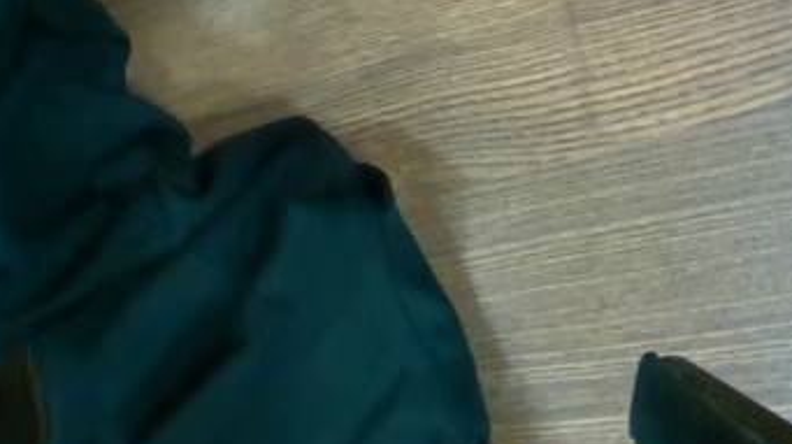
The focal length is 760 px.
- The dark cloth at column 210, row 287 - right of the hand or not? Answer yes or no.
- no
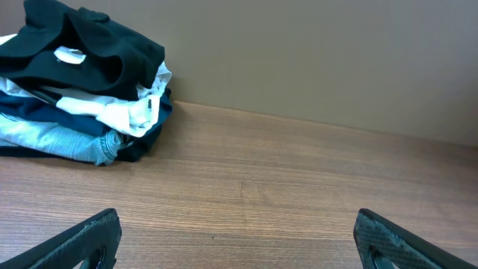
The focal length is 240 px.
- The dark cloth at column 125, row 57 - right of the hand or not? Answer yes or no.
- no
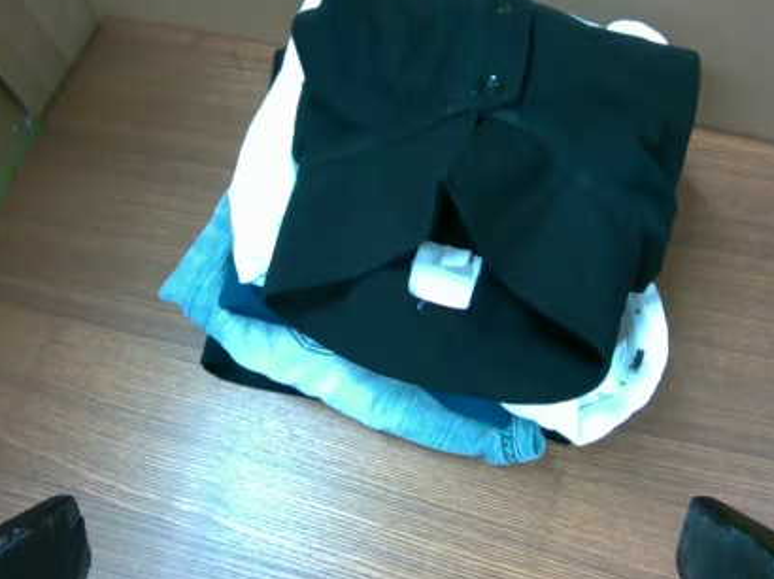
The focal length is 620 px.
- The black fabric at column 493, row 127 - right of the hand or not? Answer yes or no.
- yes
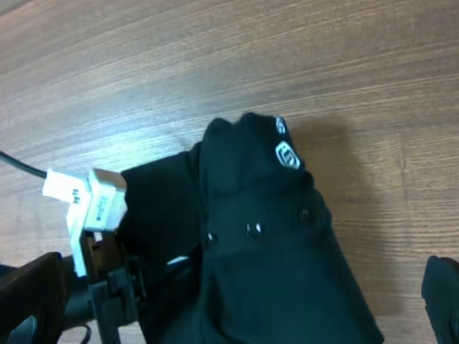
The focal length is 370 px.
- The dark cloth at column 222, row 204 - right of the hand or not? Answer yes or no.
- no
